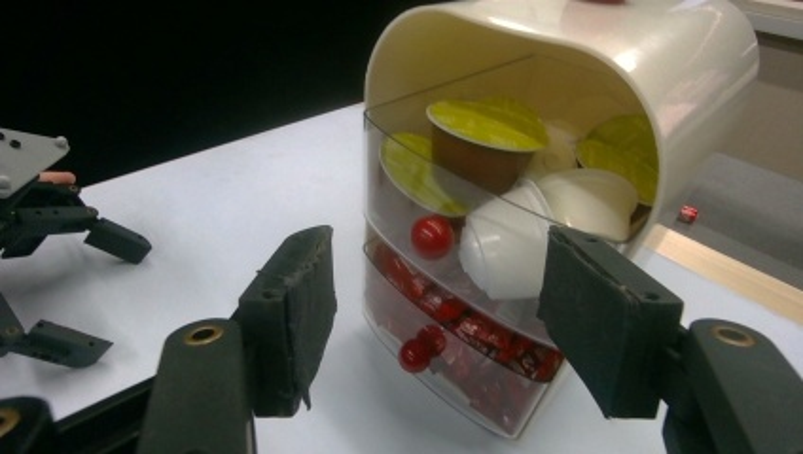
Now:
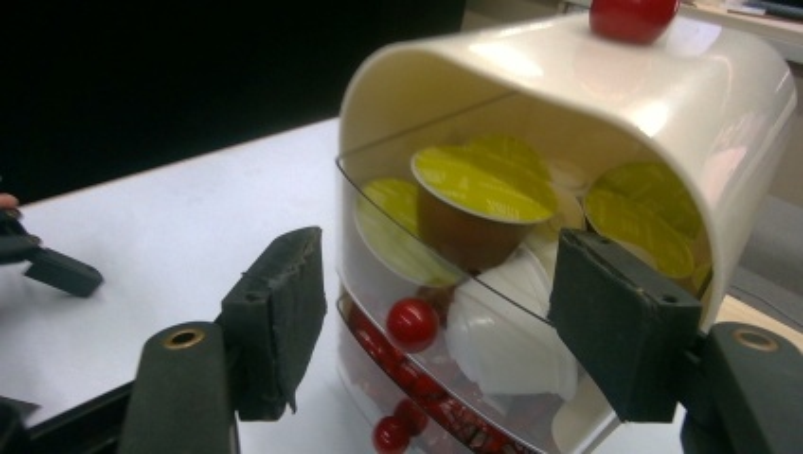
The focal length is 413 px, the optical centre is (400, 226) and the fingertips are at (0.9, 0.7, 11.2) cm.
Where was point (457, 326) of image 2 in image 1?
[469, 242]
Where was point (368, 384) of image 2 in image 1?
[392, 322]
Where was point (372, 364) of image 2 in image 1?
[399, 298]
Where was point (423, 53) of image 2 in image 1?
[437, 12]
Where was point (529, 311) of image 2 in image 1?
[532, 211]
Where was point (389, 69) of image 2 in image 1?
[409, 28]
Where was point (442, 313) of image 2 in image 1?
[456, 233]
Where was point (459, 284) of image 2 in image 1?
[470, 211]
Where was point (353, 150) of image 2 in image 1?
[378, 105]
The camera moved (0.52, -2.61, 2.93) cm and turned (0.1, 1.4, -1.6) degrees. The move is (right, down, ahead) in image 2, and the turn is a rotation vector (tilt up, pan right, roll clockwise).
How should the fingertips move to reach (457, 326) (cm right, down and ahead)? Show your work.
Same point in image 1: (469, 242)
Lens distortion: small
Without the rotation = (469, 242) rotated by (-0.1, -1.4, 1.6) degrees = (458, 244)
Disparity in y = 244 − 326 = -82 px
Pixels from centre = 244 − 226 = 18 px
Depth = (focal length × move down − pixels from centre × move ahead) ÷ disparity = (413 × (-2.61) − 18 × 2.93) ÷ (-82) = (-1077.93 − 52.74) ÷ (-82) = -1130.67 ÷ (-82) = 13.8 cm
Right of the camera = (x − centre x) × depth ÷ focal length = (457 − 400) × 13.8 ÷ 413 = 1.9 cm
Down from the camera = (y − centre y) × depth ÷ focal length = (326 − 226) × 13.8 ÷ 413 = 3.3 cm
Offset = (right, down, depth) − fingertips = (1.9, 3.3, 13.8) − (0.9, 0.7, 11.2) = (1.0, 2.6, 2.6) cm
Would closing now pinch that exact spot? no
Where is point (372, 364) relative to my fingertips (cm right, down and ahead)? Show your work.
Same point in image 1: (399, 298)
Lens distortion: small
Without the rotation = (399, 298) rotated by (-0.1, -1.4, 1.6) degrees = (387, 299)
Disparity in y = 299 − 364 = -65 px
Pixels from centre = 299 − 226 = 73 px
Depth = (focal length × move down − pixels from centre × move ahead) ÷ disparity = (413 × (-2.61) − 73 × 2.93) ÷ (-65) = (-1077.93 − 213.89) ÷ (-65) = -1291.82 ÷ (-65) = 19.9 cm
Right of the camera = (x − centre x) × depth ÷ focal length = (372 − 400) × 19.9 ÷ 413 = -1.3 cm
Down from the camera = (y − centre y) × depth ÷ focal length = (364 − 226) × 19.9 ÷ 413 = 6.6 cm
Offset = (right, down, depth) − fingertips = (-1.3, 6.6, 19.9) − (0.9, 0.7, 11.2) = (-2.2, 5.9, 8.7) cm
Would closing now pinch that exact spot? no
